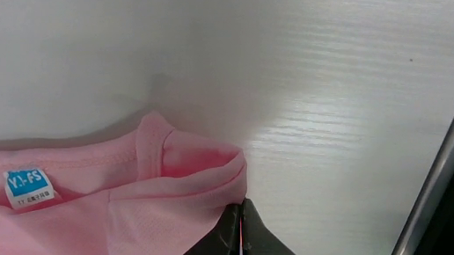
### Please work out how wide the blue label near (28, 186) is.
approximately 1.0 inches

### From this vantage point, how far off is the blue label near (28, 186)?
approximately 6.9 inches

